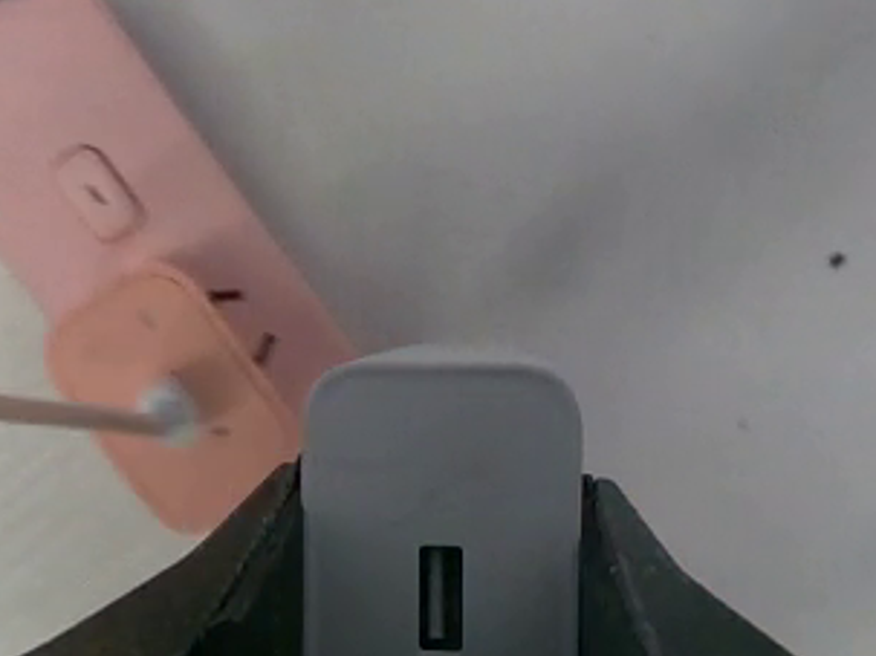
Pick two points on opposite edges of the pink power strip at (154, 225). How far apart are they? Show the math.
Actual span: about 4.3 cm
Opposite edges: (43, 306), (226, 174)
Apparent span = sqrt((226 - 43)^2 + (306 - 174)^2) = 226 px
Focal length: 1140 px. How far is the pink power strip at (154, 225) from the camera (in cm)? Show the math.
Depth = focal length * actual span / apparent span = 1140 * 4.3 / 226 = 21.7 cm
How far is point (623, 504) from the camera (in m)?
0.130
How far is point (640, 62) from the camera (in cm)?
26.8
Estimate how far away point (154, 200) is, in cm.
21.6
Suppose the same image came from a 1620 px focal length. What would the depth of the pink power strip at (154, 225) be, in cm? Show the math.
Depth = focal length * actual span / apparent span = 1620 * 4.3 / 226 = 30.8 cm
